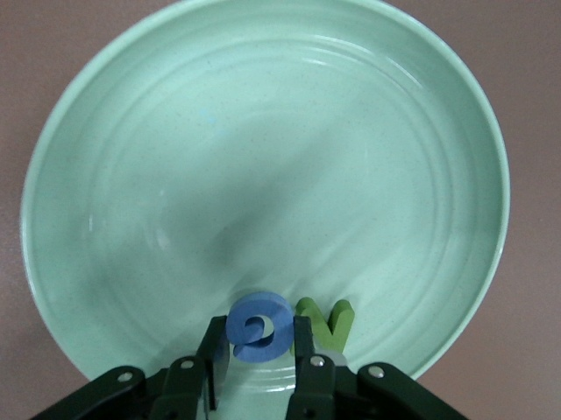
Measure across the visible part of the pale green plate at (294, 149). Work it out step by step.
Real size ≈ 18.8 cm
Opposite edges: (24, 189), (507, 188)
Size in pixels = √((507 - 24)² + (189 - 188)²) = 483 px
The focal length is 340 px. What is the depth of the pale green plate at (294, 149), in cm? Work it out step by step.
Depth = focal length · real size / size in pixels = 340 · 18.8 / 483 = 13.2 cm
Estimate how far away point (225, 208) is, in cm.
15.0
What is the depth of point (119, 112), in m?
0.13
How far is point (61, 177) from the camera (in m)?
0.12
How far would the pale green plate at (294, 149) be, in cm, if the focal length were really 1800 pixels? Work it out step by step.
Depth = focal length · real size / size in pixels = 1800 · 18.8 / 483 = 70.1 cm
